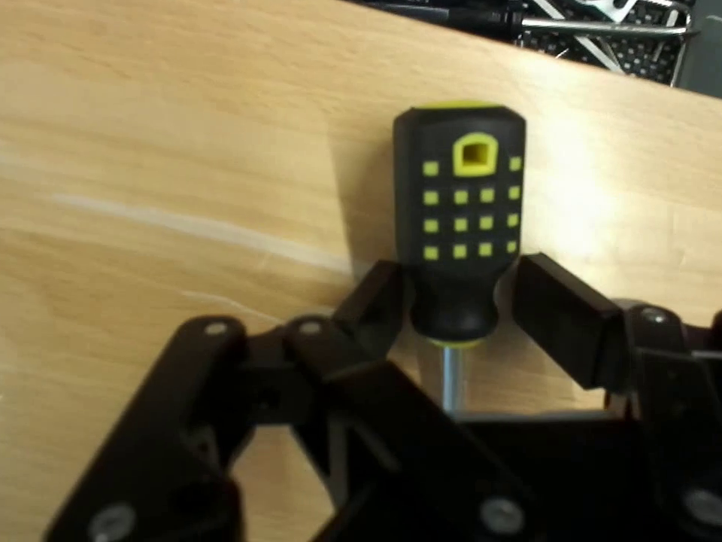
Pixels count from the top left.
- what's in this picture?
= a black robot gripper has its jaws on either side of a stubby black and yellow screwdriver on a wood-look table.
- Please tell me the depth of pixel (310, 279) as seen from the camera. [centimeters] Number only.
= 17.3
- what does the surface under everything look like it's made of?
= it looks like light-coloured wood, or something with a wood-grain finish.
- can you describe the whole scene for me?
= a short screwdriver with a black handle and yellow squares sits between the dark jaws of a gripper, over a light wood-grain tabletop. the surface has a few pale scuff marks and a bright shiny patch on the right. past the table's edge at the top, there are some metal tools and other dark items.
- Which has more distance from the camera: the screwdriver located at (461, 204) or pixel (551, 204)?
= pixel (551, 204)
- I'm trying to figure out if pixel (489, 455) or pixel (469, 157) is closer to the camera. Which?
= pixel (489, 455)
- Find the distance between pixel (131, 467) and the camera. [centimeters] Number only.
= 8.1
